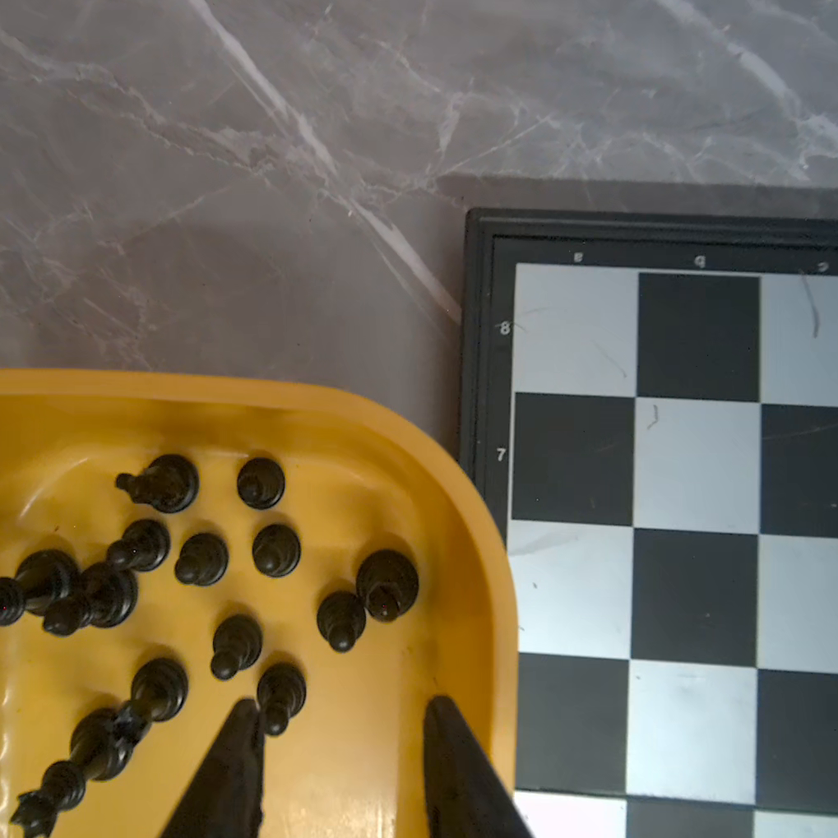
For a person standing where the camera is and facing the same way, which hand, right or left, is nearer to the black pawn seen at (280, 694)?
[A] left [B] right
A
To set a cup down as far from the black pawn seen at (280, 694) as possible, which side of the image should it go on, left or right?
[A] left [B] right
B
